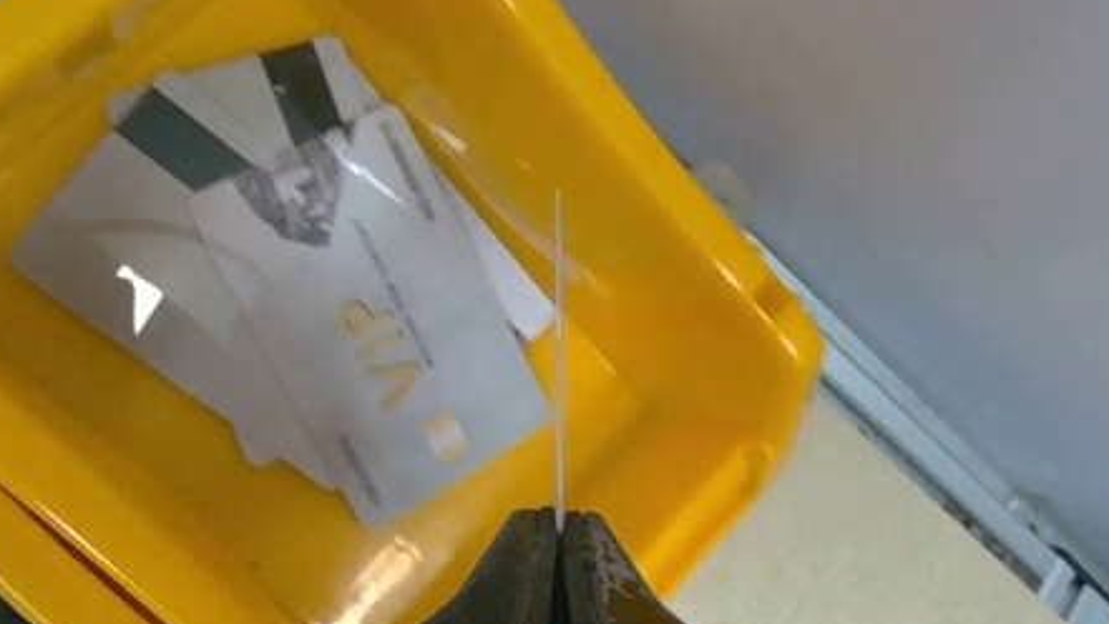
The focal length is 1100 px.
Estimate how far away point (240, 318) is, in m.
0.244
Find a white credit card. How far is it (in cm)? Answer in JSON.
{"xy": [330, 227], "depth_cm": 25.4}
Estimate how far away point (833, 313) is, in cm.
34.7
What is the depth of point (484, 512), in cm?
27.2
